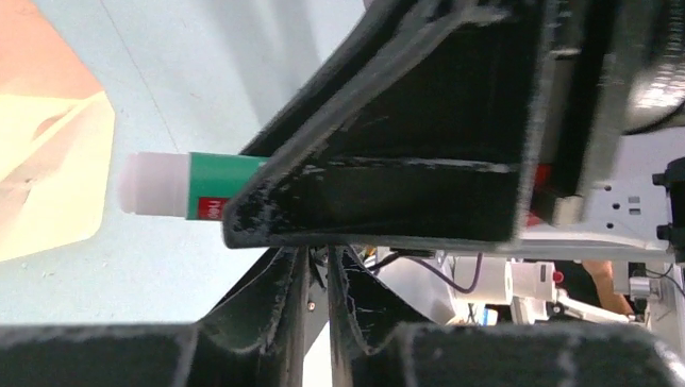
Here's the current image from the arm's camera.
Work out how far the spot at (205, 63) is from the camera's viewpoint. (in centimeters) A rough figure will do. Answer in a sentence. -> Its depth is about 41cm.
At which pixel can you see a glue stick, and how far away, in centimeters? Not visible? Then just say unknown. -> (176, 186), 12cm
